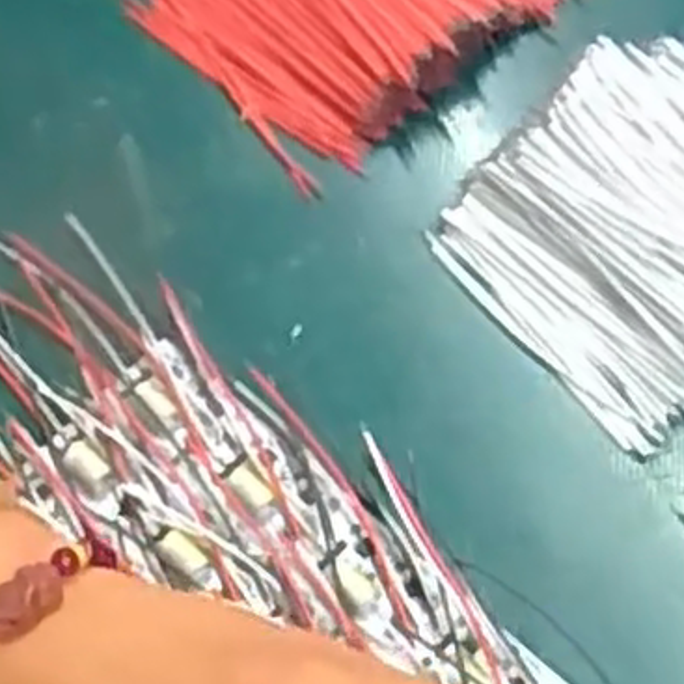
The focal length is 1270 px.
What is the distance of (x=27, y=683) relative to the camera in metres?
0.239

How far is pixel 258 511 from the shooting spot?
0.311 m

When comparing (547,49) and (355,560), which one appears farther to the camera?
(547,49)

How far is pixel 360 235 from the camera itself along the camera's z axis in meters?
0.351

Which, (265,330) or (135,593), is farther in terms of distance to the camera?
(265,330)

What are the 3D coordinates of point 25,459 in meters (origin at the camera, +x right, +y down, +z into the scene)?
(-0.080, 0.030, 0.323)

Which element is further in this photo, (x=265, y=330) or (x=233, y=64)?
(x=233, y=64)

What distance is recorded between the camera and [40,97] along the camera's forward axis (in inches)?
14.95

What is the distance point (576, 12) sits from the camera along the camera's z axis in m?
0.385

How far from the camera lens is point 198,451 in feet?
1.056

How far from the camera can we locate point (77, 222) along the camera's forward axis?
13.69 inches

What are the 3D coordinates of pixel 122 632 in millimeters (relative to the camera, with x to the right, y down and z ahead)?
(-43, 57, 246)

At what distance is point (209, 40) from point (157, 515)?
0.148 metres

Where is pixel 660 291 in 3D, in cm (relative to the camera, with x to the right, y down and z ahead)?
(8.0, -1.2, 31.9)

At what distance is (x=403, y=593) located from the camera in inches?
11.89

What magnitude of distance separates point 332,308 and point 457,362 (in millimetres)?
37

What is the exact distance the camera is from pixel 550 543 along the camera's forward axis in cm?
30.5

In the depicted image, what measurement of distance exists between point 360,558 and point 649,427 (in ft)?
0.262

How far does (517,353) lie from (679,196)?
0.057 m

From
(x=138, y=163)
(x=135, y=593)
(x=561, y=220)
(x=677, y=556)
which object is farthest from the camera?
(x=138, y=163)

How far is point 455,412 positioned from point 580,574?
5.4cm

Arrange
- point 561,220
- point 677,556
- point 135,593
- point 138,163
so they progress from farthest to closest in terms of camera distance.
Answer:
point 138,163, point 561,220, point 677,556, point 135,593

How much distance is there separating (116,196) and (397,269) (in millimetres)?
81
